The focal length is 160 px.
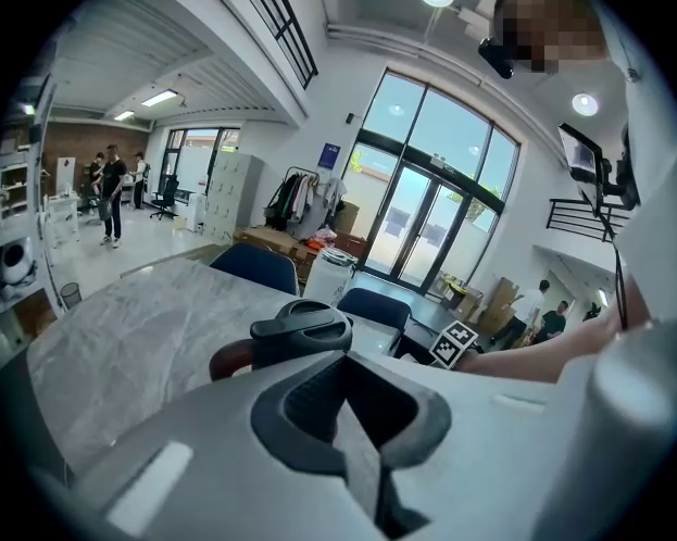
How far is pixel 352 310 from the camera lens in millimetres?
620

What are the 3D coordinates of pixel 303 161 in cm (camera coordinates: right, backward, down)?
(-62.5, -259.0, -195.1)

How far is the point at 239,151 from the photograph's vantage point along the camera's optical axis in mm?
2621

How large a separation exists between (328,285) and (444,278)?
3619 mm

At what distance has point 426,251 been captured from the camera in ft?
10.086

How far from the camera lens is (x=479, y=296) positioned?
254.2 cm

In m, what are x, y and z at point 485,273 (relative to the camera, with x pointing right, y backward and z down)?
(3.055, -2.748, 0.057)

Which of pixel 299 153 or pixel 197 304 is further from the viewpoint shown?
pixel 299 153

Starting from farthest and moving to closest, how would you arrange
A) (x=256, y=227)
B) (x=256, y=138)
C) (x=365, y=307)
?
(x=256, y=138)
(x=256, y=227)
(x=365, y=307)

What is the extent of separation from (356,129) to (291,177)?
1.431 meters

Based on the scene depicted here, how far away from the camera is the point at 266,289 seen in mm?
548

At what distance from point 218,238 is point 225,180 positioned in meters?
1.093

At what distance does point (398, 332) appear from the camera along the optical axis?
567 millimetres

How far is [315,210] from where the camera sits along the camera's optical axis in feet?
8.931

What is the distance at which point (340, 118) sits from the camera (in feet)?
7.475

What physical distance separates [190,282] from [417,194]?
11.218 ft

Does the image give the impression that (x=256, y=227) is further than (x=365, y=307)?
Yes

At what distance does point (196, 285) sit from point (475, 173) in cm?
421.7

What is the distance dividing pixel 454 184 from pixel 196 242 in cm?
489.2

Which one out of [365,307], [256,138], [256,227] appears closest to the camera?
[365,307]

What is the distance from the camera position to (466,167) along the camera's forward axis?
7.889 ft

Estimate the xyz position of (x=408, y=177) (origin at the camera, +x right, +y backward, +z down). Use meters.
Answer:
(1.300, -2.707, -1.750)

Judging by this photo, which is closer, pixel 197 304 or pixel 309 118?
pixel 197 304
